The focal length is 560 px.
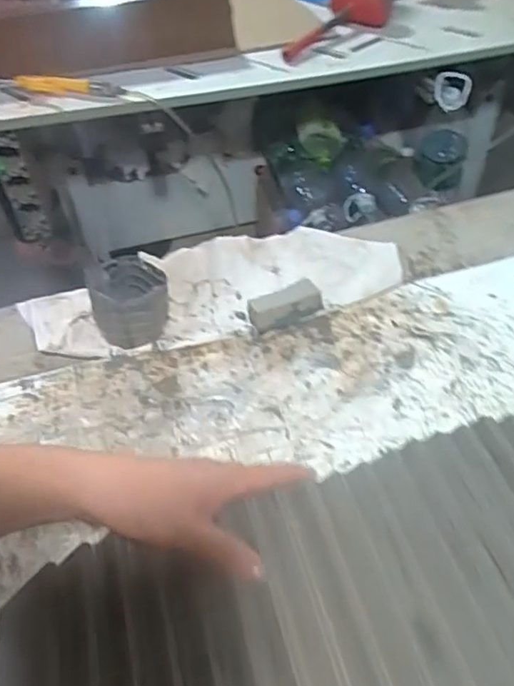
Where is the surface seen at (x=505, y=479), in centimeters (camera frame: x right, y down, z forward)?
(16.7, 9.1, 37.8)

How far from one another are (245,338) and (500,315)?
25.8 centimetres

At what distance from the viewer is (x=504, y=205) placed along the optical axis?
67.7 centimetres

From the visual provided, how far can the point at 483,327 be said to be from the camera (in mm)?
550

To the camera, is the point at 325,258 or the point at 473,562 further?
the point at 325,258

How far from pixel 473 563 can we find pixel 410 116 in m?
1.412

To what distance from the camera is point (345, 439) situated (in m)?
0.474

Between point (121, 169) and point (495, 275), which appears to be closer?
point (495, 275)

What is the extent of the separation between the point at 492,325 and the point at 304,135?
88.6cm

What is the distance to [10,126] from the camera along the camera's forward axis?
101.3cm

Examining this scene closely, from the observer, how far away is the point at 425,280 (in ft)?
1.970

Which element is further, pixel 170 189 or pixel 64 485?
pixel 170 189

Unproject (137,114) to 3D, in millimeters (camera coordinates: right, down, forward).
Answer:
(-223, -427, 1038)

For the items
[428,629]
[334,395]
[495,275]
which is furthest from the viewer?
[495,275]

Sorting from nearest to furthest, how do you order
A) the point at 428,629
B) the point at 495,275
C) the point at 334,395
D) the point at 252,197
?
the point at 428,629, the point at 334,395, the point at 495,275, the point at 252,197

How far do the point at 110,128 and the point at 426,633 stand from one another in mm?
1033

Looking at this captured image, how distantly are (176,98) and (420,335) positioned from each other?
28.52 inches

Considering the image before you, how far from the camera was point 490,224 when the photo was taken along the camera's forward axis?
25.82 inches

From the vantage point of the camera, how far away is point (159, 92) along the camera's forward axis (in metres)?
1.038

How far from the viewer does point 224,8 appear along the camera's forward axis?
40.81 inches

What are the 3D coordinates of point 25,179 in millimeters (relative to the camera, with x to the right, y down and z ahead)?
(-463, -328, 1131)

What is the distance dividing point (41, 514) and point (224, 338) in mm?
252

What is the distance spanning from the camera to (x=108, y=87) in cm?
102.2
